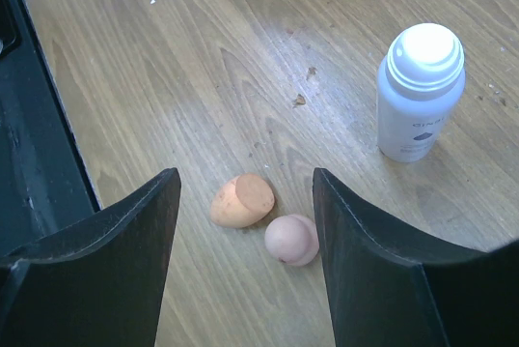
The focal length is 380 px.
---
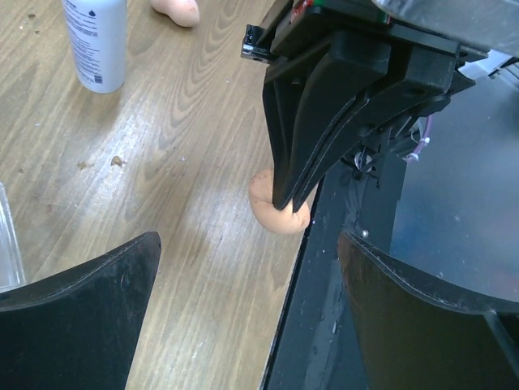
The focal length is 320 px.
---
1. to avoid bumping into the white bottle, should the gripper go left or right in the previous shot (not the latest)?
left
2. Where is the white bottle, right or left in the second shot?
left
